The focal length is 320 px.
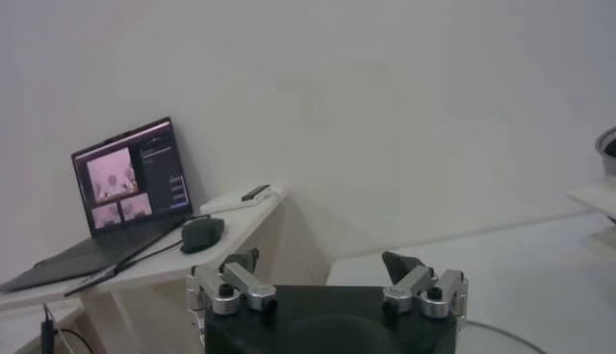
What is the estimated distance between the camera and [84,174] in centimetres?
90.3

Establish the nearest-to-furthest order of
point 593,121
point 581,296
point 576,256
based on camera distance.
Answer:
point 581,296 < point 576,256 < point 593,121

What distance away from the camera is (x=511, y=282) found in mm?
510

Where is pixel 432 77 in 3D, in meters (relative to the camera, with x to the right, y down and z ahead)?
(0.248, -0.203, 0.634)

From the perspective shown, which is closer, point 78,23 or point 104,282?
point 104,282

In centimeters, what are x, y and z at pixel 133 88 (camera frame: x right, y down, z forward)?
(-45.9, -23.5, 81.9)

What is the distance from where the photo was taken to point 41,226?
3.378 ft

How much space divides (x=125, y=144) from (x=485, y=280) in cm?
89.4

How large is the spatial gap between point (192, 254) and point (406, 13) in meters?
0.595

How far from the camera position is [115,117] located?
33.69 inches

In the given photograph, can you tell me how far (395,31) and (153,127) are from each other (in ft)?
2.047

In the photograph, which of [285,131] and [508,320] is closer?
[508,320]

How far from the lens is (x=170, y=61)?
2.540 feet

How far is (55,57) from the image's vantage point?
2.812ft

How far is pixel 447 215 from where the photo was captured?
2.272 feet

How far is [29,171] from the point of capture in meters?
0.981

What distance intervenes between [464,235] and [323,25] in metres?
0.542

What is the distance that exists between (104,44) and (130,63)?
0.290ft

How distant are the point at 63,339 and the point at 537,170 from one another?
1410 mm

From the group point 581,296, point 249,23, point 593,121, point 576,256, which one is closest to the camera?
point 581,296

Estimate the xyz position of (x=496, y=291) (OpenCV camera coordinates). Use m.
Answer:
(0.300, 0.182, 0.504)

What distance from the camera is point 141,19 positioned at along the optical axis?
767 mm

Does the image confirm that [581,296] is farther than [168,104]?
No
